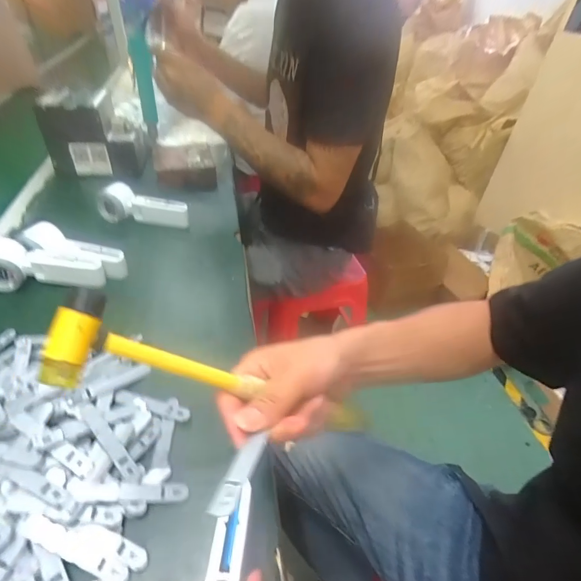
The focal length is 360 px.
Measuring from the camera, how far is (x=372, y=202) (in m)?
0.878

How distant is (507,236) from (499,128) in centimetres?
58.0

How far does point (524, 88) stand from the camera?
1.635 metres

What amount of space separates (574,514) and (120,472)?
41.8 cm

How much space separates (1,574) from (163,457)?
0.144 metres

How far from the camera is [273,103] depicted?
750 millimetres

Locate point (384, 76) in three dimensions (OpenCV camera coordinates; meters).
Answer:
(0.278, -0.640, 1.173)

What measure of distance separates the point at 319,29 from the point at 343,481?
846 mm

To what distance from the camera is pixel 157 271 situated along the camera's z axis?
714 millimetres

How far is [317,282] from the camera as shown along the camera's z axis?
3.058 ft

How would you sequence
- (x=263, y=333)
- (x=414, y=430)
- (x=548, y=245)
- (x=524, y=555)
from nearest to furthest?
(x=524, y=555) → (x=263, y=333) → (x=414, y=430) → (x=548, y=245)

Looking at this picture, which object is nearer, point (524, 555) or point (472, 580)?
point (524, 555)

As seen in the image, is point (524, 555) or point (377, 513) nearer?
point (524, 555)

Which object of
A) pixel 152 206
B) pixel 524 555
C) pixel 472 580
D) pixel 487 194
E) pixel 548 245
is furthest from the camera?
pixel 487 194

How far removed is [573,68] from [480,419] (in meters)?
1.220

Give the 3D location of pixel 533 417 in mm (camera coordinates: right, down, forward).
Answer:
(812, 431, 1233)

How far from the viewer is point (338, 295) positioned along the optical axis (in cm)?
102.8

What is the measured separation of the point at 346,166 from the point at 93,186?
0.564 m

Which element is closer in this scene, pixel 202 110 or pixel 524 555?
pixel 524 555

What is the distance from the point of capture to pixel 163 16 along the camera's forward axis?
82.7 centimetres

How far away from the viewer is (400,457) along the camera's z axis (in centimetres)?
53.6

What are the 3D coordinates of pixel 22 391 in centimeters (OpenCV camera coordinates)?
(-28.8, 10.9, 36.3)

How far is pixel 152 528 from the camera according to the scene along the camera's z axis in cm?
29.5
